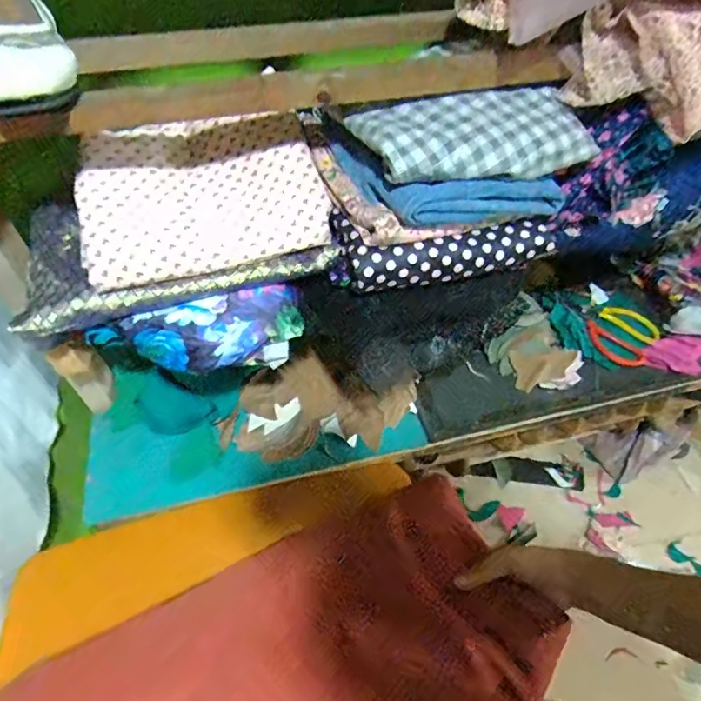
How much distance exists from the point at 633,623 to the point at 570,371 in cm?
43.3

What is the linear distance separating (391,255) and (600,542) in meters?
1.08

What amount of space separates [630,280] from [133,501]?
97.5 cm

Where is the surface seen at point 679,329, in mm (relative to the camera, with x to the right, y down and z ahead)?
(568, -37, 853)

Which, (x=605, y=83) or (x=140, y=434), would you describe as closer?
(x=605, y=83)

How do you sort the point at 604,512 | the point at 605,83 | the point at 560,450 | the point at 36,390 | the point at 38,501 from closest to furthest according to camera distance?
the point at 605,83 < the point at 38,501 < the point at 36,390 < the point at 604,512 < the point at 560,450

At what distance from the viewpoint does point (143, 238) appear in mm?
493

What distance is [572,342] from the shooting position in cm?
83.3

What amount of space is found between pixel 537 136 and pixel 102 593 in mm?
654

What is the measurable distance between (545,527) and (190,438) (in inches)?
37.32

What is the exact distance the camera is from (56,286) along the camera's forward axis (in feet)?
1.72

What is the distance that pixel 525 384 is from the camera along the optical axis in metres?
0.81

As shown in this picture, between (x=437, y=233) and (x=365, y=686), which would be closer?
(x=365, y=686)

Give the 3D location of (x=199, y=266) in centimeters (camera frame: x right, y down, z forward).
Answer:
(-15.5, -8.6, 50.9)

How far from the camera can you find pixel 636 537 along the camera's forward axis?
4.005ft

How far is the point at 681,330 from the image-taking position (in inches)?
33.61

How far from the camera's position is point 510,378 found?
0.81 meters

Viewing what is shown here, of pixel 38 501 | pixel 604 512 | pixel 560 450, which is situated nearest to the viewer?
pixel 38 501

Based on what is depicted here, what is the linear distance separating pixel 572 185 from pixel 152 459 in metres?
0.68

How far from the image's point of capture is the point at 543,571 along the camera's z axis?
46.0cm

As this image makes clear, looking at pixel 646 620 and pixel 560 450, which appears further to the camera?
pixel 560 450

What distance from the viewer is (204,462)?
2.508 ft

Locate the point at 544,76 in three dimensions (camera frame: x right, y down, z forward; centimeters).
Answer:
(20.8, -29.2, 52.8)
